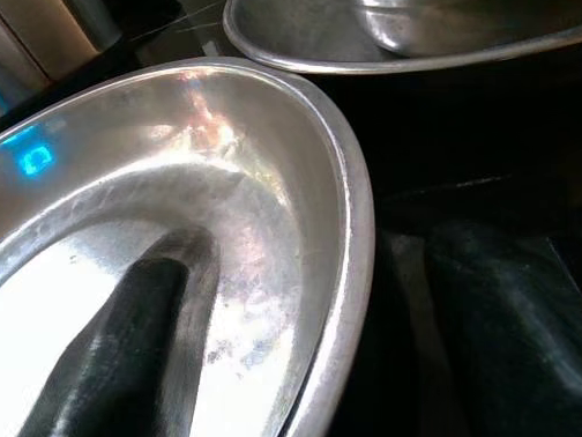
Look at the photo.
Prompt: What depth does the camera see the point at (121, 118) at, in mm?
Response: 177

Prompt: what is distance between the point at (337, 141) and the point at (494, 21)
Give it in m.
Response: 0.060

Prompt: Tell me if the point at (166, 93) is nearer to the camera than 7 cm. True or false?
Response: false

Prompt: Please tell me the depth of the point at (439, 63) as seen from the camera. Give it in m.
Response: 0.111

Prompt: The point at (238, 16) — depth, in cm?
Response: 16.1

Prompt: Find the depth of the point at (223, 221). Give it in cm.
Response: 14.8

